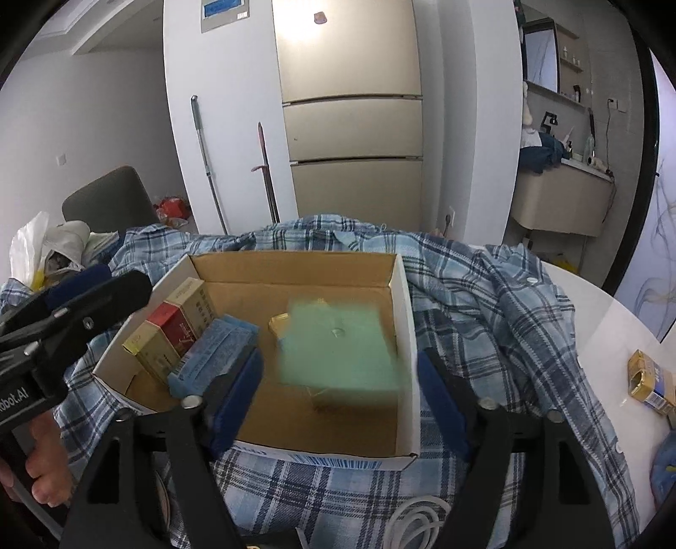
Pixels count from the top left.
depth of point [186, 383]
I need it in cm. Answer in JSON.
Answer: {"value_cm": 15.2}
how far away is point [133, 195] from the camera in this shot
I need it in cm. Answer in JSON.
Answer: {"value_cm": 67.2}
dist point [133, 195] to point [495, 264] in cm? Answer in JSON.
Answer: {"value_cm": 102.6}
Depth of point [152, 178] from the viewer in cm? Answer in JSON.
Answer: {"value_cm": 225.8}
